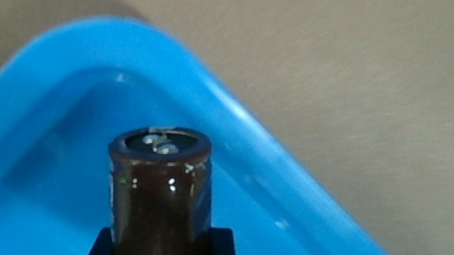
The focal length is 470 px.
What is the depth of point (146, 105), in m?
0.167
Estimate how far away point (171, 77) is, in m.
0.138
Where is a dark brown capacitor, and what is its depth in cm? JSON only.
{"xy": [161, 165], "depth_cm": 11.6}
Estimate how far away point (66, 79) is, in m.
0.137
